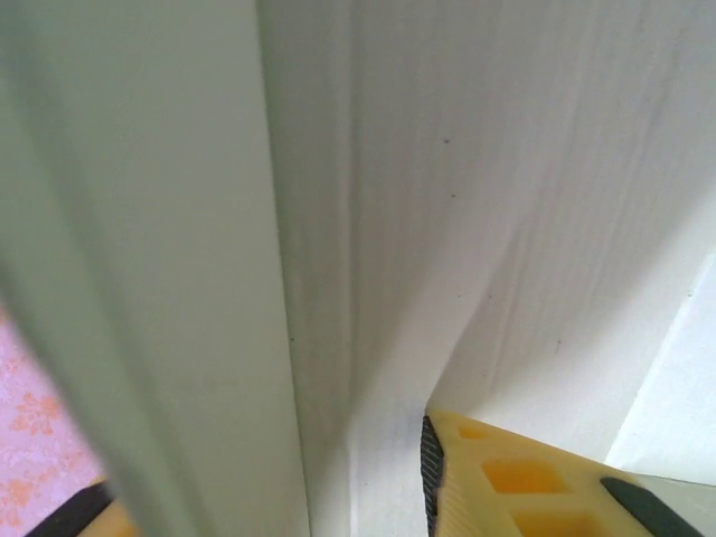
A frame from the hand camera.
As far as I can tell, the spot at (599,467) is 2.6 in from the camera.
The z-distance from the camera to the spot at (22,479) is 19.4 in.
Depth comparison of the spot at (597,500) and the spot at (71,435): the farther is the spot at (71,435).
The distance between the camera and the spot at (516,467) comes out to 2.7 in.
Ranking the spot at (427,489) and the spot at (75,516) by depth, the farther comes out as the spot at (427,489).
